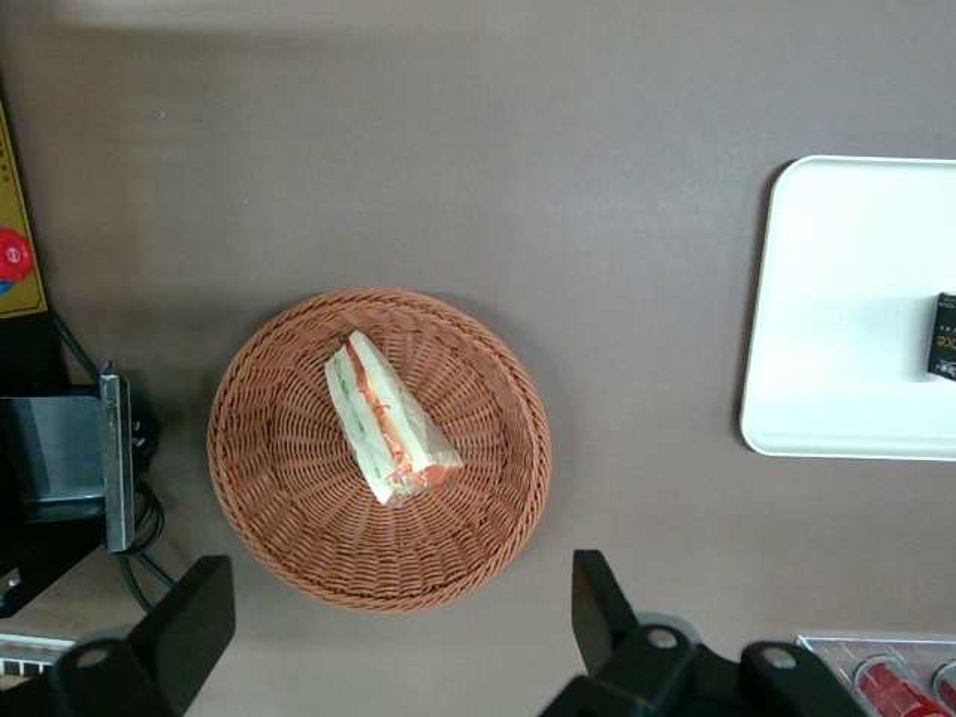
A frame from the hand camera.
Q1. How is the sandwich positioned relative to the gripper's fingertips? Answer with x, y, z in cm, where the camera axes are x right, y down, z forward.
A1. [-5.9, -1.1, 27.7]

